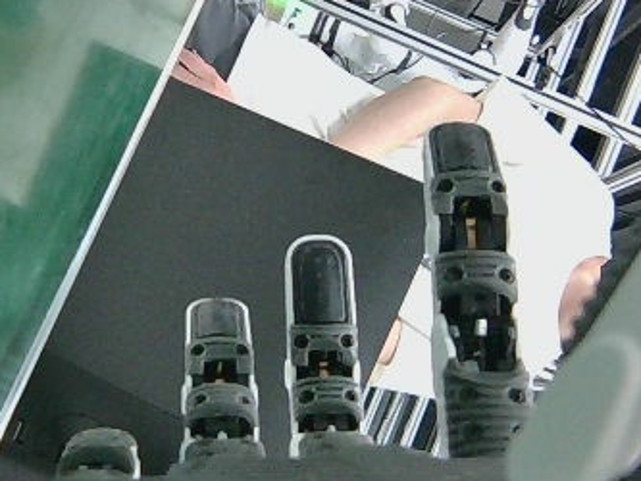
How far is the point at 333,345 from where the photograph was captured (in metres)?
0.232

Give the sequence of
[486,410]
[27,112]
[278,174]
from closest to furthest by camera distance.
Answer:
[27,112] < [486,410] < [278,174]

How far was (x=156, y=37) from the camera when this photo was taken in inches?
8.93

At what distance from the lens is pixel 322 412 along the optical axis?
223 mm

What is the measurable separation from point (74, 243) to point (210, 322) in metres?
0.043

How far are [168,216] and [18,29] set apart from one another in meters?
0.483

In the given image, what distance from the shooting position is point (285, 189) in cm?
59.1

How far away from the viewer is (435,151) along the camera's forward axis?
199 millimetres

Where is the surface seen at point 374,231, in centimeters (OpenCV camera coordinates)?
(3.5, -0.6, 58.4)

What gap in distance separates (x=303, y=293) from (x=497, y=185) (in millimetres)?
68

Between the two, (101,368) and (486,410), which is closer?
(486,410)

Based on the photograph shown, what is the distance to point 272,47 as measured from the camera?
130.3 cm

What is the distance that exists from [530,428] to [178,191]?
53.5cm

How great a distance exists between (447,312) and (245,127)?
424 mm

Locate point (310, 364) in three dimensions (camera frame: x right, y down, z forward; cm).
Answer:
(-0.3, 3.2, 23.1)

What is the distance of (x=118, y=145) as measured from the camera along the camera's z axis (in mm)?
242

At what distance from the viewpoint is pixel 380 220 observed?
584 millimetres

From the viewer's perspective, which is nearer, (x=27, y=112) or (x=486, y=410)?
(x=27, y=112)

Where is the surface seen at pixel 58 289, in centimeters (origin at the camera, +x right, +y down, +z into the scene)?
(-7.4, 1.4, 24.8)

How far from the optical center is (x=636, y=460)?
2.84 inches

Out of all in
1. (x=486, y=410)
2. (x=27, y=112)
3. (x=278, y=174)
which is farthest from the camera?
(x=278, y=174)

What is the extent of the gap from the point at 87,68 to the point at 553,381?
0.117m
